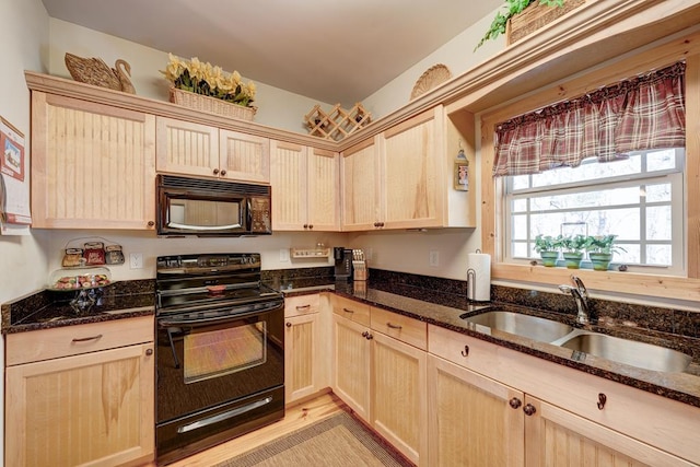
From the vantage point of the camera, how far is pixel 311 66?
2.39 m

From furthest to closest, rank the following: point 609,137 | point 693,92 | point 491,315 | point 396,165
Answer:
point 396,165, point 491,315, point 609,137, point 693,92

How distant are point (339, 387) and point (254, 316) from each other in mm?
881

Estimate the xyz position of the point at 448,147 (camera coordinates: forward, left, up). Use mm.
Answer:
(1759, -594, 519)

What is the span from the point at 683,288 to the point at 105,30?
137 inches

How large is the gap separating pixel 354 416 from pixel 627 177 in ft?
7.00

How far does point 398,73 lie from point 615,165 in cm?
173

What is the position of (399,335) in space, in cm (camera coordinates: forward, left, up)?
(165, -28, -57)

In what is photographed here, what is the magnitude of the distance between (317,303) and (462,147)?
1498 millimetres

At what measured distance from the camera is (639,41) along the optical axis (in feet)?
3.94

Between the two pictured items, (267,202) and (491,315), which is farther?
(267,202)

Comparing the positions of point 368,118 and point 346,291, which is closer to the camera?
point 346,291

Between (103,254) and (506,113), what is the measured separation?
2.74 metres

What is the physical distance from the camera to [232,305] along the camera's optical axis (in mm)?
1825

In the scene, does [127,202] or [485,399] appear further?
[127,202]

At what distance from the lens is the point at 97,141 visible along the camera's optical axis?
173 centimetres

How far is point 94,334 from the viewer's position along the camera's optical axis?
1519 mm

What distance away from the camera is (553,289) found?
5.13 ft

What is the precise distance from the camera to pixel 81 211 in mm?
1693

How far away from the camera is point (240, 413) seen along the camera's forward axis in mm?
1890

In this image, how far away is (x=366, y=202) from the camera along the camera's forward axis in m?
2.36

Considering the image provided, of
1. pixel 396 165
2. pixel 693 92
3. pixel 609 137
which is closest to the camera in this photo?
pixel 693 92

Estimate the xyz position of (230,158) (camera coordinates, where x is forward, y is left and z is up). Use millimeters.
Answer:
(2139, 875, 551)
